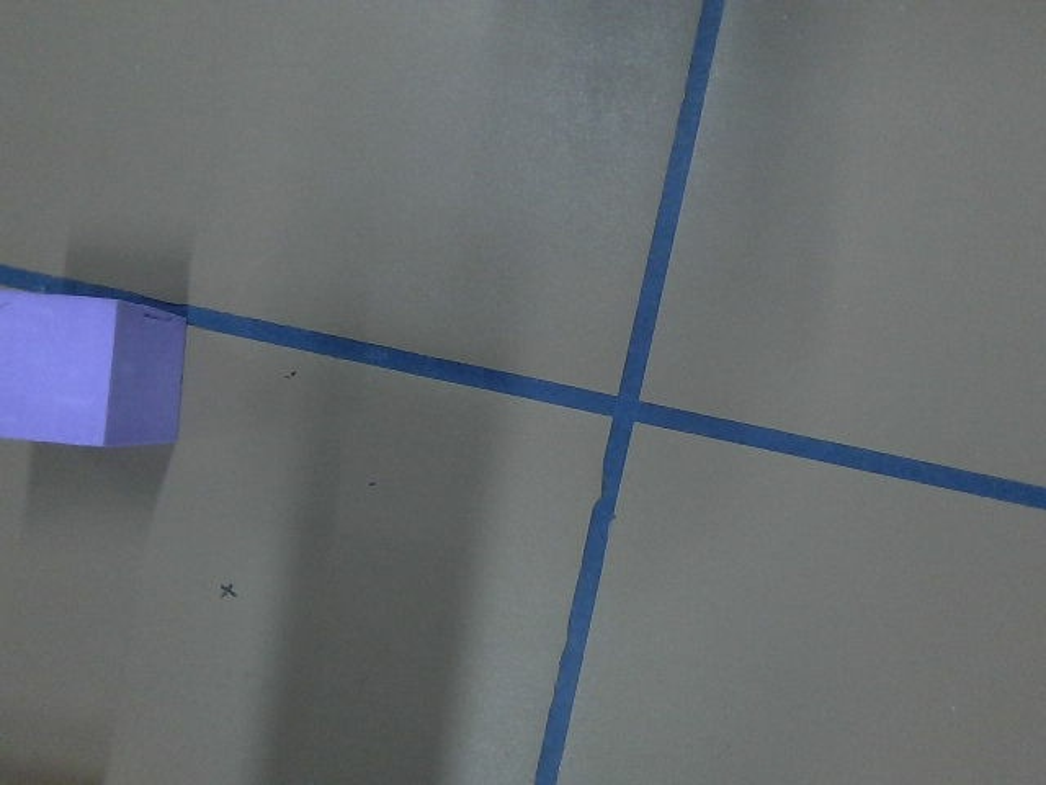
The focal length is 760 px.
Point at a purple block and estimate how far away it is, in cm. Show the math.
Position in the image: (89, 363)
Opposite edges: (82, 443), (94, 298)
Size in the image = sqrt((94 - 82)^2 + (443 - 298)^2) = 145 px
Real size ≈ 5.8 cm
Depth = focal length * real size / size in the image = 760 * 5.8 / 145 = 30.4 cm
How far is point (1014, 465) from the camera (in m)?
0.351
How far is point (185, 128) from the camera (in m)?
0.363
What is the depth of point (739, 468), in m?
0.354
